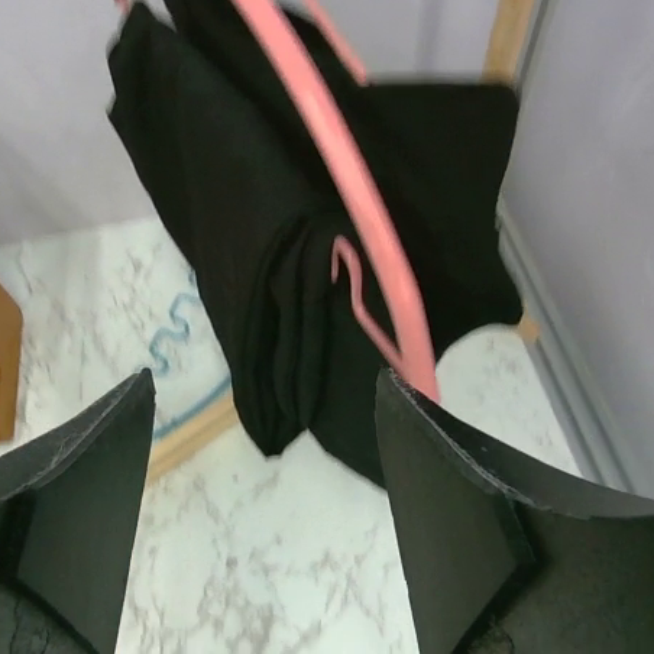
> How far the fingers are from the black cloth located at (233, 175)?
16.9 cm.
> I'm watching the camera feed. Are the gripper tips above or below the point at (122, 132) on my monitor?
Below.
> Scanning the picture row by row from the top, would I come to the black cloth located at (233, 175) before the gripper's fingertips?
Yes.
